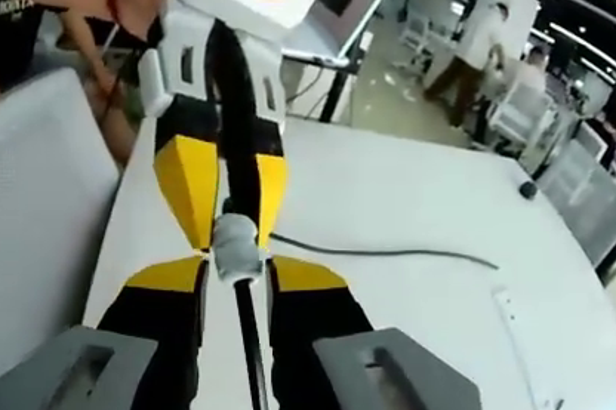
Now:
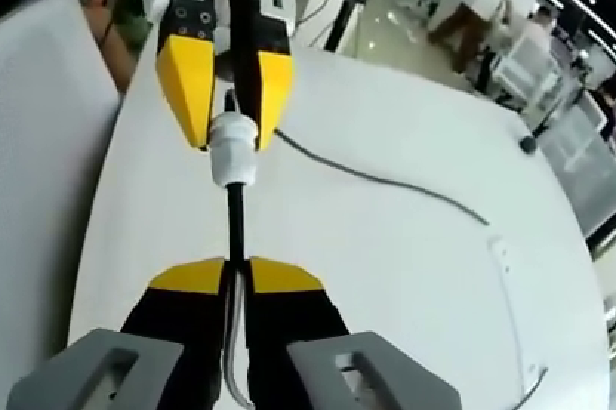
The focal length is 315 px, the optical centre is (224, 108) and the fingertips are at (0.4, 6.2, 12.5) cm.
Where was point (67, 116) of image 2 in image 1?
[68, 192]
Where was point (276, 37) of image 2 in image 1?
[271, 139]
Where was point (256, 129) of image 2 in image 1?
[256, 229]
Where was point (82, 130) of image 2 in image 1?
[82, 206]
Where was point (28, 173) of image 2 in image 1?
[30, 245]
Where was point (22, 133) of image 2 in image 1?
[25, 207]
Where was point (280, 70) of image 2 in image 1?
[276, 171]
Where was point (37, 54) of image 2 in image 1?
[39, 132]
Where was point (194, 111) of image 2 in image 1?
[199, 214]
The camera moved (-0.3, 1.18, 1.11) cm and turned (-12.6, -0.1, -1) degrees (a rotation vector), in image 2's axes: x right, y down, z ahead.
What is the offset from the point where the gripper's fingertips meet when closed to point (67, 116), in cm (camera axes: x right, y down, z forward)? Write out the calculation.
In image 1: (68, 192)
Lens distortion: too large to triangulate
Depth by eye ≈ 30.5 cm
Right of the camera ≈ -16.6 cm
Down from the camera ≈ 0.8 cm
Offset = (right, down, depth) - fingertips = (-16.6, 0.8, 30.5) - (0.4, 6.2, 12.5) = (-17.0, -5.4, 18.0) cm
Between the fingers? no
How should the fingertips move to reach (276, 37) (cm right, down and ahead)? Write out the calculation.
In image 1: (271, 139)
Lens distortion: too large to triangulate
Depth by eye ≈ 16.2 cm
Right of the camera = (x - centre x) * depth / focal length = (276 - 224) * 16.2 / 315 = 2.7 cm
Down from the camera = (y - centre y) * depth / focal length = (37 - 108) * 16.2 / 315 = -3.7 cm
Offset = (right, down, depth) - fingertips = (2.7, -3.7, 16.2) - (0.4, 6.2, 12.5) = (2.3, -9.9, 3.7) cm
Between the fingers? no
